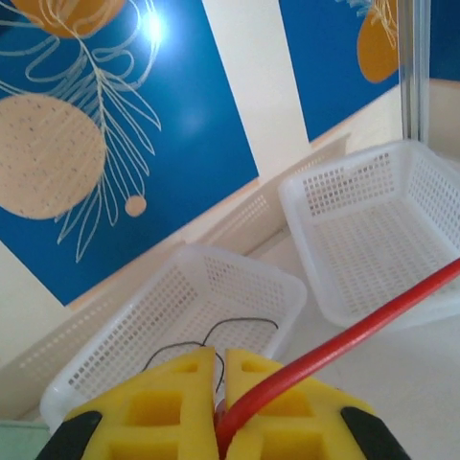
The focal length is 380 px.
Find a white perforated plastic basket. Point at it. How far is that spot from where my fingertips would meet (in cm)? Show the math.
Where the fingertips would meet: at (221, 369), depth: about 9.4 cm
White perforated plastic basket: at (205, 287), depth: about 68.9 cm
Ahead = object depth - fingertip depth = 68.9 - 9.4 = 59.5 cm
Right of the fingertips: about -1.9 cm
Down from the fingertips: about 7.0 cm
Straight-line distance = sqrt(ahead^2 + right^2 + down^2) = sqrt(59.5^2 + (-1.9)^2 + 7.0^2) = 59.9 cm
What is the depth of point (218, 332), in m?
0.63
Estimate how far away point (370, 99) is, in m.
0.77
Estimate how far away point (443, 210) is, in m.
0.60
